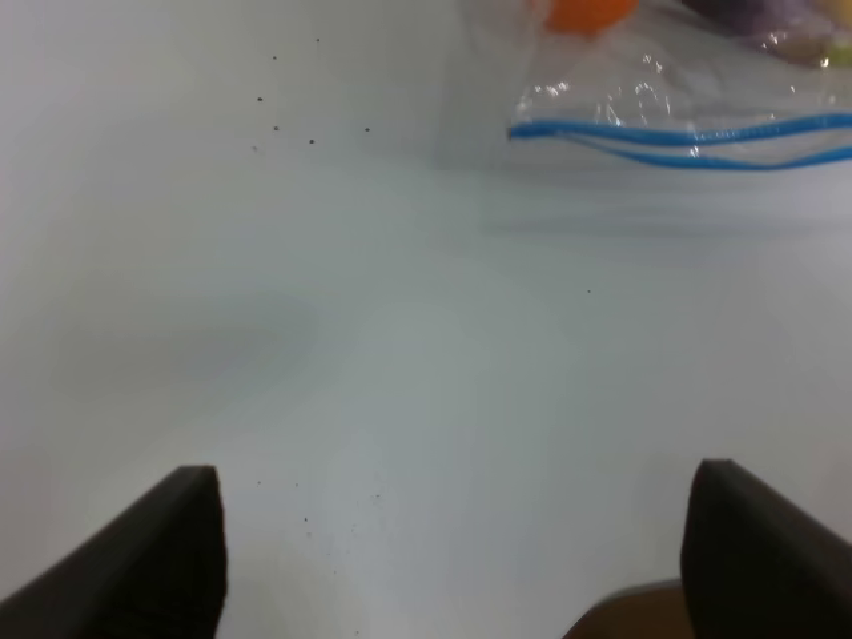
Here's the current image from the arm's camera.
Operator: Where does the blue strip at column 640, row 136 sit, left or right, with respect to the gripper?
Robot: Easy: right.
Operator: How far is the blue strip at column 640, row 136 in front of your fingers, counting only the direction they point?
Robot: Roughly 0.370 metres ahead of the tips.
